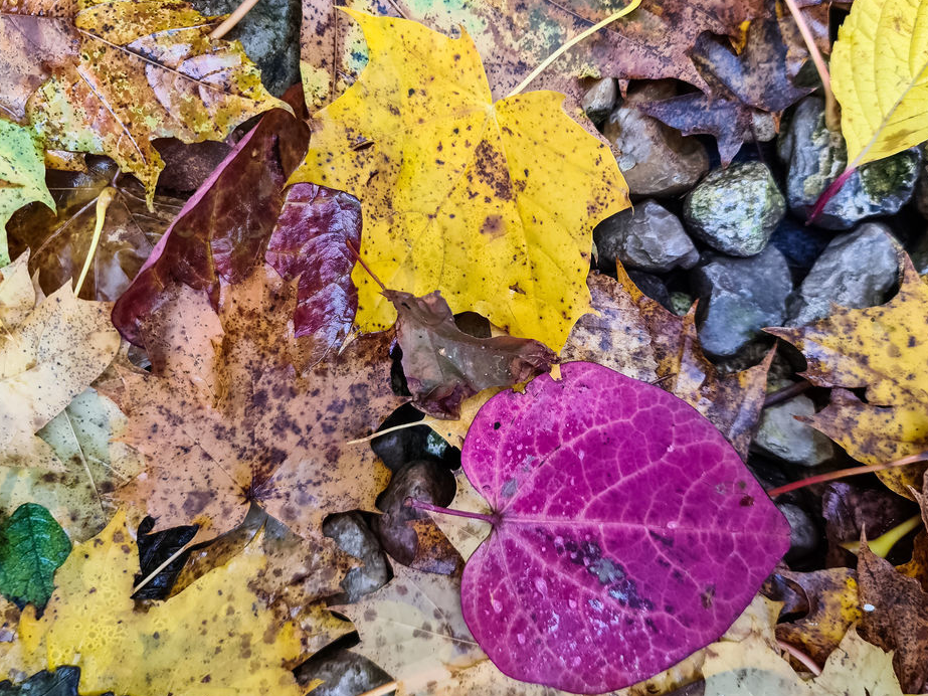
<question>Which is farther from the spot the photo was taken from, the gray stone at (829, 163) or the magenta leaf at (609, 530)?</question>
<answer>The gray stone</answer>
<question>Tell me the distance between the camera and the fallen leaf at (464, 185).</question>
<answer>Approximately 7.6 inches</answer>
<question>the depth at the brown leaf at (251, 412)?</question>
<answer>Approximately 7.3 inches</answer>
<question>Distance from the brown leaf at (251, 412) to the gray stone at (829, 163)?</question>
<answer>Approximately 5.9 inches</answer>
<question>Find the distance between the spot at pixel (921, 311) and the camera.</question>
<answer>Approximately 7.5 inches</answer>
